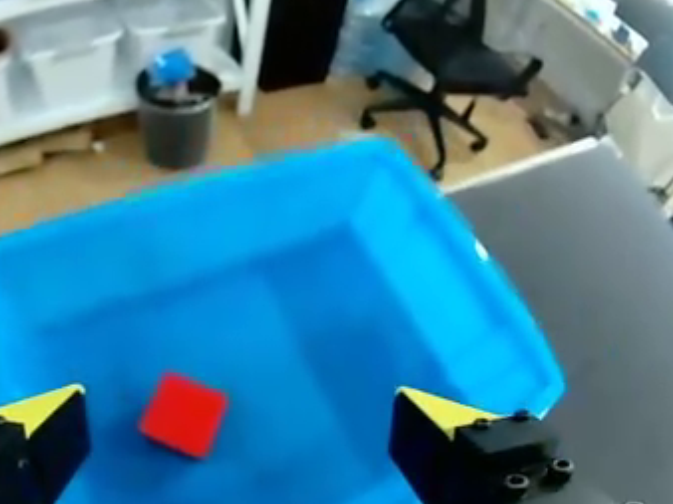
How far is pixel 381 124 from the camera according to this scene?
1.667m

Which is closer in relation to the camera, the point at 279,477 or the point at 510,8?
the point at 279,477

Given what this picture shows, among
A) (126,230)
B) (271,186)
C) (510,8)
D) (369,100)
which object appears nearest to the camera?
(126,230)

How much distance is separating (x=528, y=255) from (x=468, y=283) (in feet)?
0.529

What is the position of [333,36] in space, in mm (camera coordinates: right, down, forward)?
(23, -839, 1507)

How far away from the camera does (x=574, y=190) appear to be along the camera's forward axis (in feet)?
1.424

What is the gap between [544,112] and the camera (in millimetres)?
2380

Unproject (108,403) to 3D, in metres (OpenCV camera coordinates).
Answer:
(-0.107, 0.076, 0.174)

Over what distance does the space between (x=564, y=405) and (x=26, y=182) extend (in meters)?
1.404

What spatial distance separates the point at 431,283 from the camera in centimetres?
23.6

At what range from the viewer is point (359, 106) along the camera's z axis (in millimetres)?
1696

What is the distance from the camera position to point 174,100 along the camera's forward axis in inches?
41.71

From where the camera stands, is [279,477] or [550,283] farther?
[550,283]

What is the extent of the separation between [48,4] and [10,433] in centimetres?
108.3

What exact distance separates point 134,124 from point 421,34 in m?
1.057

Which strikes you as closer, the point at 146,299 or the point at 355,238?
the point at 146,299

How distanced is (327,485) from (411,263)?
13.0 centimetres

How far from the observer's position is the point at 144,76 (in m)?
1.036

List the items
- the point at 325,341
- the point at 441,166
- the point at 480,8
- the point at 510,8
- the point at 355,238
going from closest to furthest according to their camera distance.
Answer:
the point at 325,341
the point at 355,238
the point at 480,8
the point at 441,166
the point at 510,8

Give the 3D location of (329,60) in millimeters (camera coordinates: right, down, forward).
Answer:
(-1, -777, 1603)

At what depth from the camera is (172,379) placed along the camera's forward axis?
165 mm

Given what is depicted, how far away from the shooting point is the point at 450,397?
23.3 centimetres

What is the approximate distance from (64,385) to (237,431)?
0.091m
